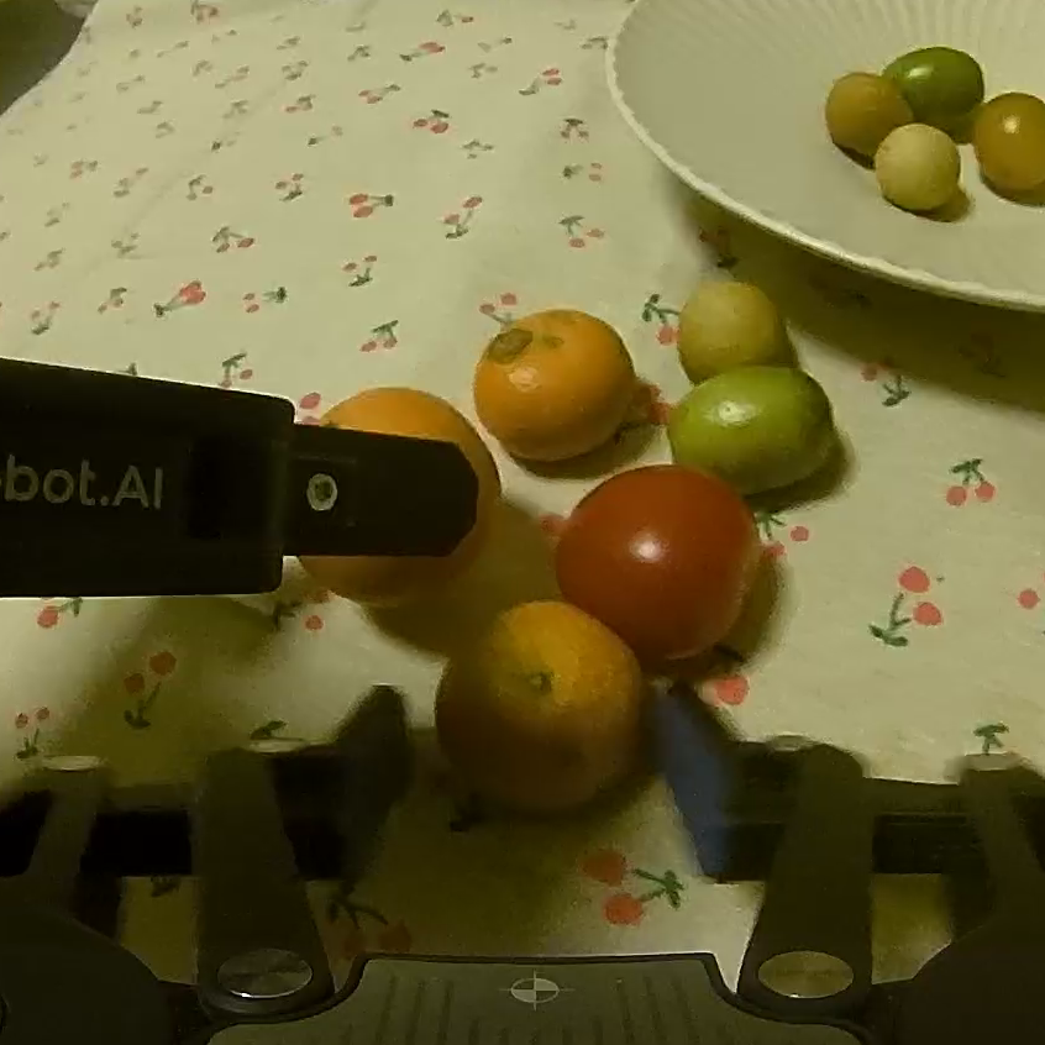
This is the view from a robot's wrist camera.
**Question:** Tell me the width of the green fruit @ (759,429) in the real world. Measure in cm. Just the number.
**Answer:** 3.4

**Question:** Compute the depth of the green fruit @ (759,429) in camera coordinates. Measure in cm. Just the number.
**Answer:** 17.9

